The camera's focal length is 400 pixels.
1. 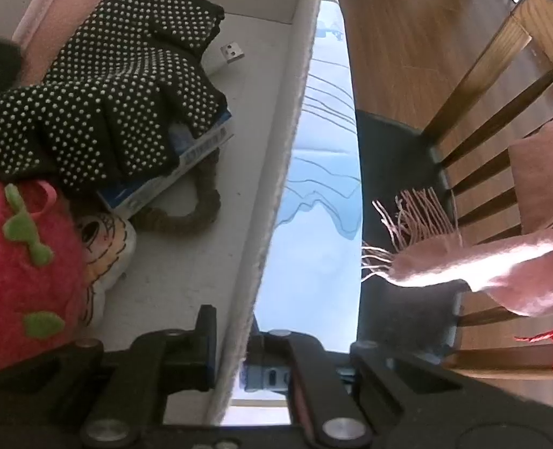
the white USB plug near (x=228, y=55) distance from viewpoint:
9.4 in.
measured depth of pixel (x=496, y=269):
17.6 in.
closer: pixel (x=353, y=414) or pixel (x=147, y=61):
Pixel (x=353, y=414).
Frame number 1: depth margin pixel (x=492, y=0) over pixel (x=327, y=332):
54.2 in.
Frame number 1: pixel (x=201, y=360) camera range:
3.4 in.
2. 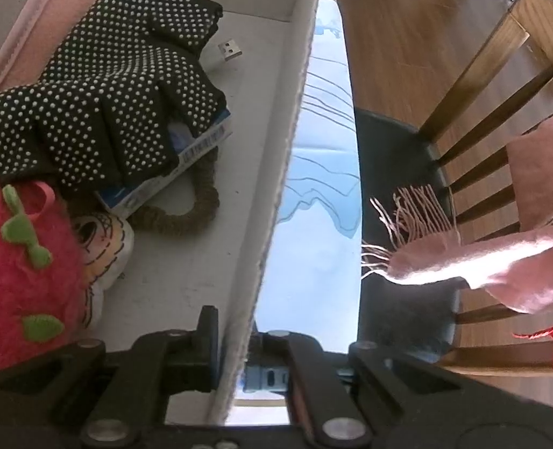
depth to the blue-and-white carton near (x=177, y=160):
6.7 in.
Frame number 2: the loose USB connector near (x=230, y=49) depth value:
9.5 in.
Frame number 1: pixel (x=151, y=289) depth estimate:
7.8 in.
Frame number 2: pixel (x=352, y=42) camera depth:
50.2 in.
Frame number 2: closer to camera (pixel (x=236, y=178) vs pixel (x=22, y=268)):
Pixel (x=22, y=268).
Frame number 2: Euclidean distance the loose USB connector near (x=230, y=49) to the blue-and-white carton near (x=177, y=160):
4.3 in.
